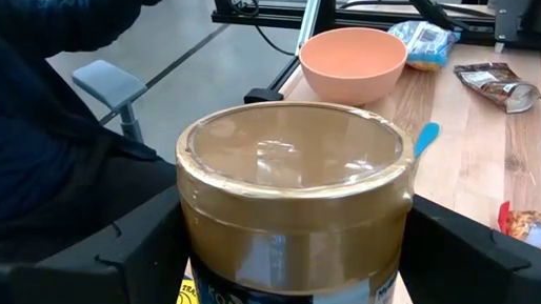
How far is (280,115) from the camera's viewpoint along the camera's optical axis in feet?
0.355

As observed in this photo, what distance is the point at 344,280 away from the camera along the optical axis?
0.071m

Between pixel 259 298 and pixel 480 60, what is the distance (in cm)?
62.5

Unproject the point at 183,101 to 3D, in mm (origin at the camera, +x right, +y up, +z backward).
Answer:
(-546, 317, -2116)

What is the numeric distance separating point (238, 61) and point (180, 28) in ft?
2.993

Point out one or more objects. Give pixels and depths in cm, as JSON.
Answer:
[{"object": "jar", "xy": [293, 213], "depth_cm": 6.4}]

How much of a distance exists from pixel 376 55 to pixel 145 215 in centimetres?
50.0

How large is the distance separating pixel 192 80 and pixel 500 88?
2065 mm

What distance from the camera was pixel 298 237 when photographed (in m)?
0.065

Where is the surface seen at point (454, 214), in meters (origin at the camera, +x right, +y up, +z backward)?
(0.044, -0.015, -0.083)

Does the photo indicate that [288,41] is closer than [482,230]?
No

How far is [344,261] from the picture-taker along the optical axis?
70mm

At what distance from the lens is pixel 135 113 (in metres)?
2.084

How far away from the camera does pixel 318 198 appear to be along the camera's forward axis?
63 mm

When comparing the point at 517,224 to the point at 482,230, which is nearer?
the point at 482,230

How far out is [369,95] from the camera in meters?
0.464

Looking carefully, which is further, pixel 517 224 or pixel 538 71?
pixel 538 71

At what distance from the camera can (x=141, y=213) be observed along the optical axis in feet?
0.263
